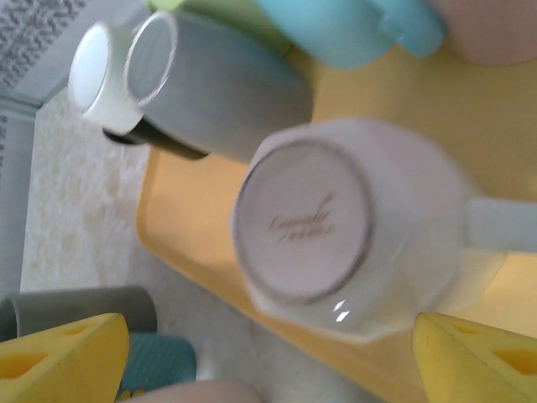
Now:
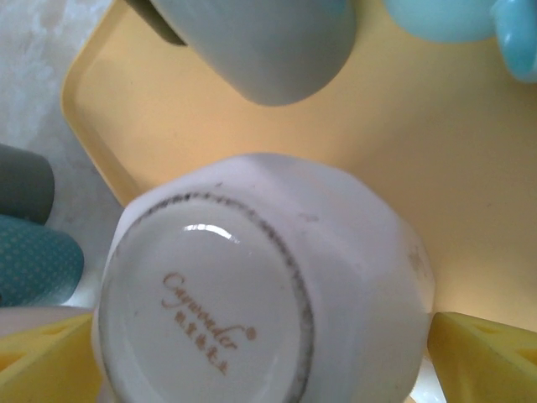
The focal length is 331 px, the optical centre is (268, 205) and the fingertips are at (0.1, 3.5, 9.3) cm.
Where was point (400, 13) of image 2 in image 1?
[331, 62]
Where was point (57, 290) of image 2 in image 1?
[182, 377]
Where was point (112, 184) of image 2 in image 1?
[194, 276]
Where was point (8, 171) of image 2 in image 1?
[120, 302]
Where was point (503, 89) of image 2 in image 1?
[422, 69]
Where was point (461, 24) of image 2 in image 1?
[370, 47]
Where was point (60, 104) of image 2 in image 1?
[138, 240]
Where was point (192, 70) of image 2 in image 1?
[215, 171]
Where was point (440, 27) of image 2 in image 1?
[358, 56]
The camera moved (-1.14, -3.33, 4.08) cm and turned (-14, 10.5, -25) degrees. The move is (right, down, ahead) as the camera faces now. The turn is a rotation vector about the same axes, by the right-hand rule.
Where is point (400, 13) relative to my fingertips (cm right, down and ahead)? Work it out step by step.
Same point in image 1: (331, 62)
Lens distortion: small
Without the rotation = (331, 62) rotated by (14, -10.5, 25) degrees = (353, -4)
Shift in x = 353 − 400 = -47 px
Pixels from centre = 353 − 268 = 85 px
Depth = (focal length × move right − pixels from centre × move ahead) ÷ shift = (331 × (-1.14) − 85 × 4.08) ÷ (-47) = (-377.34 − 346.8) ÷ (-47) = -724.14 ÷ (-47) = 15.4 cm
Right of the camera ≈ 6.2 cm
Down from the camera ≈ -9.1 cm
From the fingertips = (right, down, depth) − fingertips = (6.2, -9.1, 15.4) − (0.1, 3.5, 9.3) = (6.1, -12.6, 6.1) cm
Would the fingertips close on that exact spot? no
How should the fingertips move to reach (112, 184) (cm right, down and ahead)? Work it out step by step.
Same point in image 1: (194, 276)
Lens distortion: small
Without the rotation = (194, 276) rotated by (14, -10.5, 25) degrees = (122, 145)
Shift in y = 145 − 184 = -39 px
Pixels from centre = 145 − 205 = -60 px
Depth = (focal length × move down − pixels from centre × move ahead) ÷ shift = (331 × (-3.33) − (-60) × 4.08) ÷ (-39) = (-1102.23 − (-244.8)) ÷ (-39) = -857.43 ÷ (-39) = 22.0 cm
Right of the camera = (x − centre x) × depth ÷ focal length = (112 − 268) × 22.0 ÷ 331 = -10.4 cm
Down from the camera = (y − centre y) × depth ÷ focal length = (184 − 205) × 22.0 ÷ 331 = -1.4 cm
From the fingertips = (right, down, depth) − fingertips = (-10.4, -1.4, 22.0) − (0.1, 3.5, 9.3) = (-10.5, -4.9, 12.7) cm
Would the fingertips close on that exact spot? no
